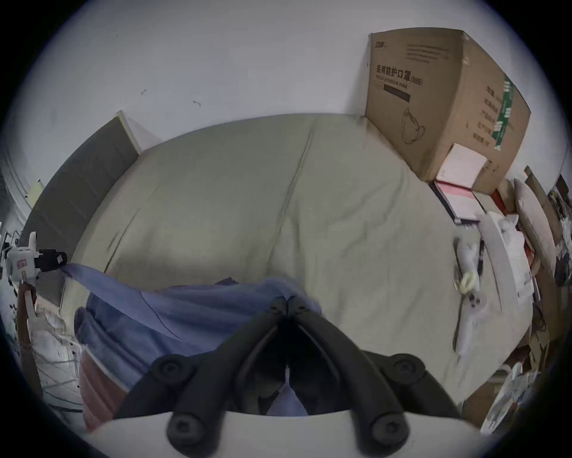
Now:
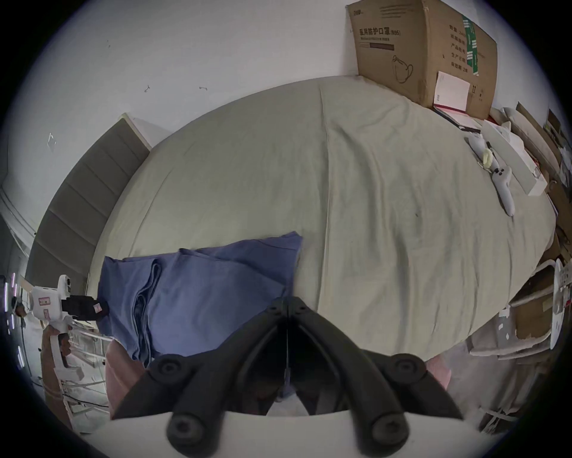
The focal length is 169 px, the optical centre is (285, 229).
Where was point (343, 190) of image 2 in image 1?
hidden
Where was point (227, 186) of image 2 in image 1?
[173, 269]
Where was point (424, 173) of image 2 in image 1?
[366, 314]
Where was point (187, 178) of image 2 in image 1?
[148, 232]
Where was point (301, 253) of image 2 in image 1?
hidden
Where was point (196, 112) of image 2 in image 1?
[188, 126]
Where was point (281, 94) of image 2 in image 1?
[269, 132]
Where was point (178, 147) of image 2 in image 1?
[156, 173]
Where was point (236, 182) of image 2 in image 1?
[180, 268]
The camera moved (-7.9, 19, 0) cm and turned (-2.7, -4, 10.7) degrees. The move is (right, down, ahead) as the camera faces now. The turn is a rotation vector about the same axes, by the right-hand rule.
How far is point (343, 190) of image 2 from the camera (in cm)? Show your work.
Same point in image 1: hidden, so can't triangulate
Depth ≈ 23.6 cm
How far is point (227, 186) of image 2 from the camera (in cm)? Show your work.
Same point in image 1: (173, 269)
Lens distortion: too large to triangulate
Depth ≈ 31.1 cm
